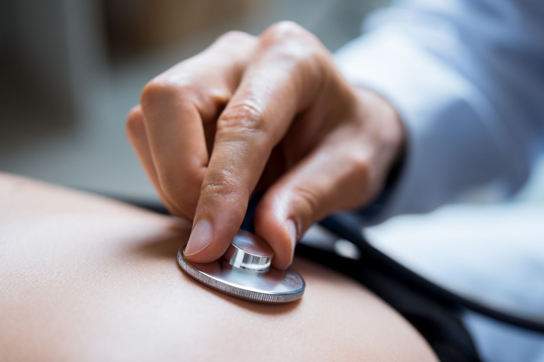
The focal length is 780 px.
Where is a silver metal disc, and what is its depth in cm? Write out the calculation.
Location: (246, 281)
Opposite edges: (179, 265), (304, 292)
Apparent size = sqrt((304 - 179)**2 + (292 - 265)**2) = 128 px
Real size ~ 4.4 cm
Distance = focal length * real size / apparent size = 780 * 4.4 / 128 = 26.8 cm
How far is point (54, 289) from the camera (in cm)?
25.1
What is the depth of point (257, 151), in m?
0.30
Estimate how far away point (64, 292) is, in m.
0.25
